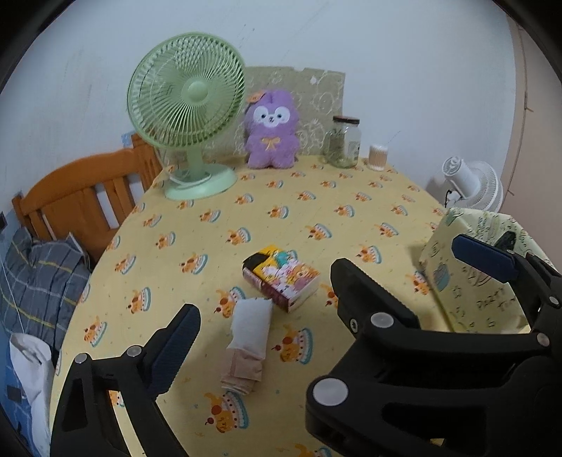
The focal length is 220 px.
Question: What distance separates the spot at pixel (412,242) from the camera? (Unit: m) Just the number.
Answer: 0.300

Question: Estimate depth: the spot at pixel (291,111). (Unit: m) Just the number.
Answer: 0.474

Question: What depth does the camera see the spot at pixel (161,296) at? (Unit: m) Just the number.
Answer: 0.220

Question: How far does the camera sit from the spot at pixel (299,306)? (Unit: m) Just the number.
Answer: 0.218

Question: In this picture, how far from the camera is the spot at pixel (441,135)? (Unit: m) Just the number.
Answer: 0.599

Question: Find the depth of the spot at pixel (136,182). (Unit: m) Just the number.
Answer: 0.563

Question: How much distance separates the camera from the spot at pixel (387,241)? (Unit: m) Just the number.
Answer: 0.303

